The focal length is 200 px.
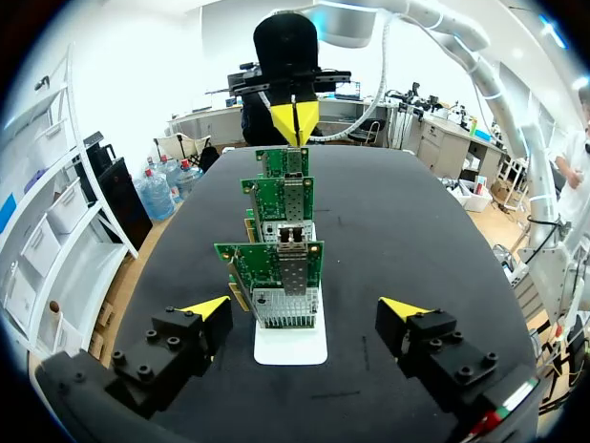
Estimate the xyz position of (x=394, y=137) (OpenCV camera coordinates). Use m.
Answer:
(1.302, -1.116, 2.254)

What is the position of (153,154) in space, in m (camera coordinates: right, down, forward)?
(-1.697, -0.810, 1.863)

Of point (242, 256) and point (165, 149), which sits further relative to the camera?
point (165, 149)

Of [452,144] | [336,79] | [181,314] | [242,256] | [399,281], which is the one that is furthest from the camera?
[452,144]

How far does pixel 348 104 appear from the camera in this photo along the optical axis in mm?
2372

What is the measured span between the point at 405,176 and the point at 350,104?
8.033ft

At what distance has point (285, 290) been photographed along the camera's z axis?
127mm

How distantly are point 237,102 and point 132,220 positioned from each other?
1.865 metres

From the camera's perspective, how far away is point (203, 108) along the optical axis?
2.164 metres

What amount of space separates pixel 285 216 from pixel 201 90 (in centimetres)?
335.2

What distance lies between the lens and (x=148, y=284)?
0.251 meters

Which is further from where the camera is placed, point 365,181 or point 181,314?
point 365,181

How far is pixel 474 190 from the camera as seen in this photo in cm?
156.4

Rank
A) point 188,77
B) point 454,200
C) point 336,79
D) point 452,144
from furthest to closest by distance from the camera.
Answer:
1. point 188,77
2. point 452,144
3. point 454,200
4. point 336,79

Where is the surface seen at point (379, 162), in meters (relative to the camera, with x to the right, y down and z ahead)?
(0.252, -0.178, 0.548)

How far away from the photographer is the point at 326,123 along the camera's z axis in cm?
243.3

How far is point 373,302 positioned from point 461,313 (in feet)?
0.479

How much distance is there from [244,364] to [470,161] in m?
2.523

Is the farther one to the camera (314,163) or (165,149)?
(165,149)

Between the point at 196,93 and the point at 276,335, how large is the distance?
11.368 ft

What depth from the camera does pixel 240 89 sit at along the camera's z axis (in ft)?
0.640

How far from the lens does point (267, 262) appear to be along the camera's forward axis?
0.124 metres

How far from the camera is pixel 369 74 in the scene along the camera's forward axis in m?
2.136
